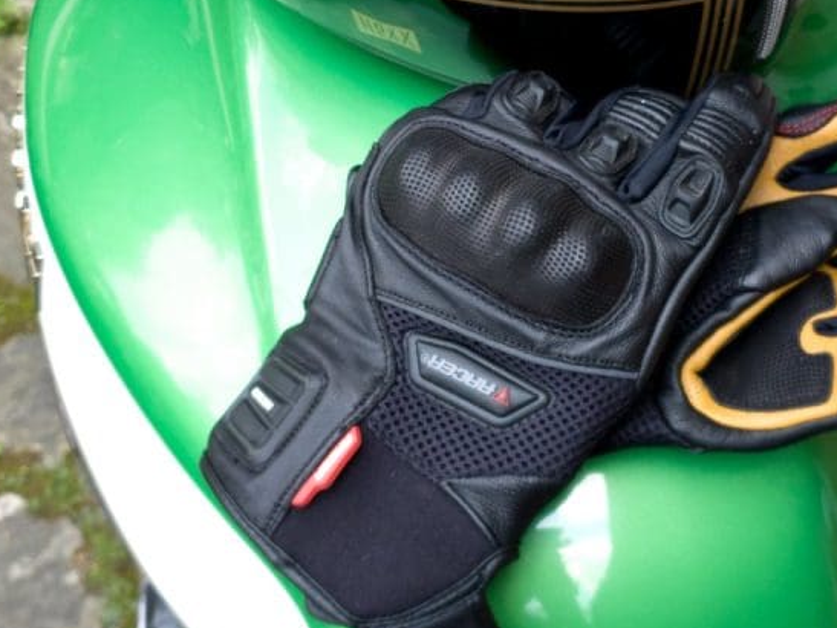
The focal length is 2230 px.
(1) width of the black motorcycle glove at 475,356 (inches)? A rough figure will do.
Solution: ~4 inches
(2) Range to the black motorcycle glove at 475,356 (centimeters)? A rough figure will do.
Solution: ~68 centimeters
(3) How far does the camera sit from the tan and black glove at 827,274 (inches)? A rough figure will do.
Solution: ~28 inches
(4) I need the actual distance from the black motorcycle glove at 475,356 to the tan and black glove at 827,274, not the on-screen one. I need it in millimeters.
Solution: ~119 millimeters
